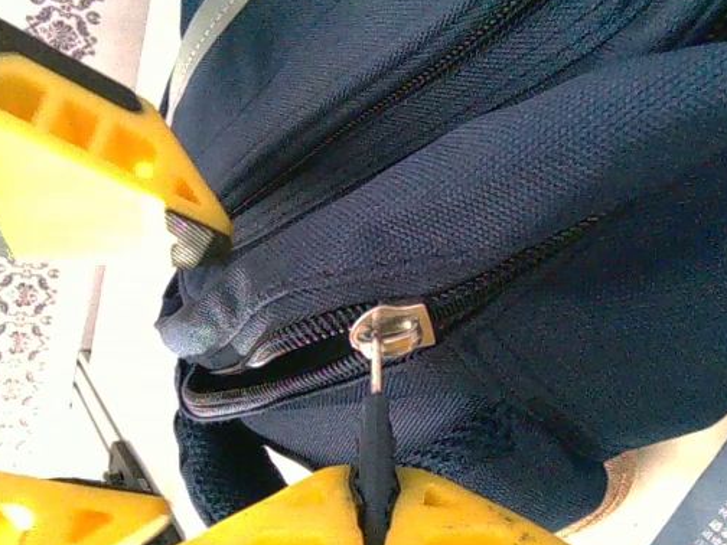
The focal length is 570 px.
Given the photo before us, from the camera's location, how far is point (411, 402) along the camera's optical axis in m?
0.118

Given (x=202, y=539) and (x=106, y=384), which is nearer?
(x=202, y=539)

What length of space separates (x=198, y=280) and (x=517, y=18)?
0.092 metres

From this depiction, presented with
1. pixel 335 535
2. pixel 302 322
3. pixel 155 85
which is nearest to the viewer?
pixel 335 535

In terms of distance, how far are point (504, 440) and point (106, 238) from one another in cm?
10.2

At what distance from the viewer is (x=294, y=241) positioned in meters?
0.104

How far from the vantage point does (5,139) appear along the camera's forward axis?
0.112m

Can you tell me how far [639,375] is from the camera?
11.3 centimetres

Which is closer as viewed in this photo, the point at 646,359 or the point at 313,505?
the point at 313,505

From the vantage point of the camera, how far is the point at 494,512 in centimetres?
7.4

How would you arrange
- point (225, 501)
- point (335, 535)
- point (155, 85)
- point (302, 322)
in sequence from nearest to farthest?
point (335, 535) → point (302, 322) → point (225, 501) → point (155, 85)

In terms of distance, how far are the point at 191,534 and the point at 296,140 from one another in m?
0.362

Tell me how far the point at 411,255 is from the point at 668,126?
0.043 metres

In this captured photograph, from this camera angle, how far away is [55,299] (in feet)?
2.256

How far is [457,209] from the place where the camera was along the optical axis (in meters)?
0.092

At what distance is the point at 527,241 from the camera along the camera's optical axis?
0.311 ft

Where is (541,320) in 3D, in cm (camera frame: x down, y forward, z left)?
(1.0, 11.5, -3.6)

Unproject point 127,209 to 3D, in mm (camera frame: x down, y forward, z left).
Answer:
(-14, 126, 52)

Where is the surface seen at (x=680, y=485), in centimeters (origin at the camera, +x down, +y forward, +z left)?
(6.0, 15.6, -9.0)

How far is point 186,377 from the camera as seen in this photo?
0.144 meters

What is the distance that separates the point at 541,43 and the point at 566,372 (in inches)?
2.62

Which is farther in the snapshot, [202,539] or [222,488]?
[222,488]

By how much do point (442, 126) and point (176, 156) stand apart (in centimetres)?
6.0
